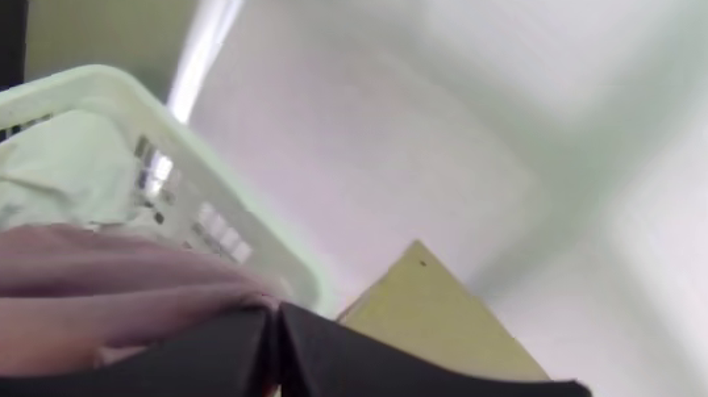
- What is the depth separation between the white laundry basket located at (99, 78) and the spot at pixel (209, 25), the farther of the two?
- roughly 150 millimetres
- Depth to the spot at pixel (394, 105), please.
- roughly 560 millimetres
- What distance separates the spot at pixel (100, 80) from the white laundry basket located at (99, 78)?
- roughly 4 millimetres
